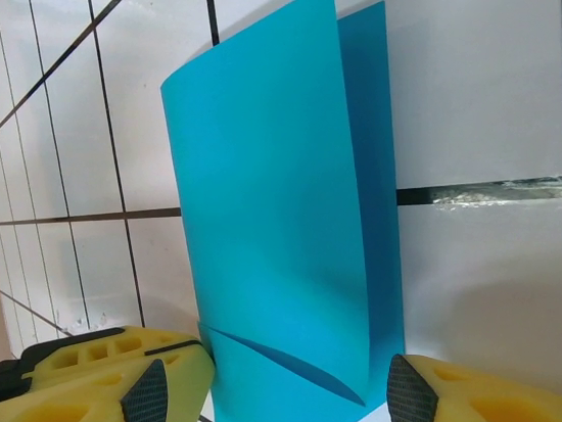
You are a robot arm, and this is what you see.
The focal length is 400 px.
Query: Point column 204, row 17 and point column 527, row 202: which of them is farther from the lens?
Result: Point column 204, row 17
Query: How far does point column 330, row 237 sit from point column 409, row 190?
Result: 0.9 inches
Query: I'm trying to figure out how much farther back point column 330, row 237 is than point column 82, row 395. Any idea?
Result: 1.4 inches
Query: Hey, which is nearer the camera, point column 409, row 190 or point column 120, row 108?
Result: Point column 409, row 190
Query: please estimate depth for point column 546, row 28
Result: 3.0 inches
